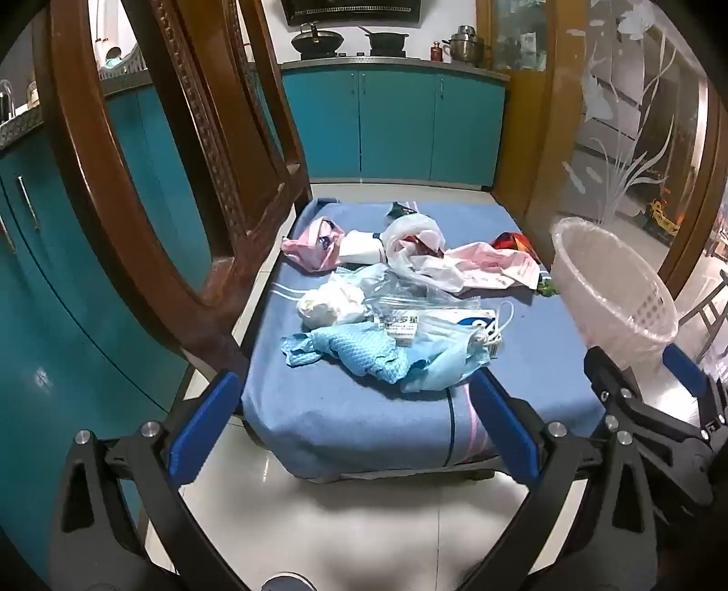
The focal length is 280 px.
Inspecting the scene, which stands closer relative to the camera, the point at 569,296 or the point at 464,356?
the point at 464,356

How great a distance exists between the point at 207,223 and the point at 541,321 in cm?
40.6

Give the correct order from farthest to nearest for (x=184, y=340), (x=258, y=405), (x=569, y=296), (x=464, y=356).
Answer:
(x=569, y=296) > (x=258, y=405) > (x=464, y=356) > (x=184, y=340)

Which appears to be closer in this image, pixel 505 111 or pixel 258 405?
pixel 258 405

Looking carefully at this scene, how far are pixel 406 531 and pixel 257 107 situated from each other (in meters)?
0.788

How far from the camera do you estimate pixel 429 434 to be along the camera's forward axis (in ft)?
0.737

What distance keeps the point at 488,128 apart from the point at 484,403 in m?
1.708

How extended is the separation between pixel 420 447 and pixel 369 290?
168 mm

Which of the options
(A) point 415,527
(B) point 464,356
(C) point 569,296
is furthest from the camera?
(A) point 415,527

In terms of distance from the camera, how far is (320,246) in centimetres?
36.7

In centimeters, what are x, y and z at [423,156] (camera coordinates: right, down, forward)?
(40.7, -80.5, 145.7)

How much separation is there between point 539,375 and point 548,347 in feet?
0.146

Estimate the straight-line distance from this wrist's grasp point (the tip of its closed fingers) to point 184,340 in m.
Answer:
0.138

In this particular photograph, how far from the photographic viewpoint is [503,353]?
0.272m

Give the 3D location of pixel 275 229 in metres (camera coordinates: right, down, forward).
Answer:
(-0.102, -0.084, 0.346)

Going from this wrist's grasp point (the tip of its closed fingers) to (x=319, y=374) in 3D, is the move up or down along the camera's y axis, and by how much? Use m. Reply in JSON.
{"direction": "down", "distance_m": 0.046}

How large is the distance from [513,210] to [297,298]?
1424mm

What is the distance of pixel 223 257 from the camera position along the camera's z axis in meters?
0.264

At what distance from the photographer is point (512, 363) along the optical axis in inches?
10.27

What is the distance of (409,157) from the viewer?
1471mm

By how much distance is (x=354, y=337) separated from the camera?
0.258m

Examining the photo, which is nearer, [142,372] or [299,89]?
[142,372]

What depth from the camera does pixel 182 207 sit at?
2.072ft

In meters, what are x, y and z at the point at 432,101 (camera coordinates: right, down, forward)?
(0.426, -1.047, 1.212)

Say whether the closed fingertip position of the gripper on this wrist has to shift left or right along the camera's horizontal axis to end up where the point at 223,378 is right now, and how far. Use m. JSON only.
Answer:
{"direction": "left", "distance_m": 0.050}

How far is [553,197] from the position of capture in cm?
91.2

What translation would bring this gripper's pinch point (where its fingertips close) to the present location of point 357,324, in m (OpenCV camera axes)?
(0.004, -0.005, 0.145)
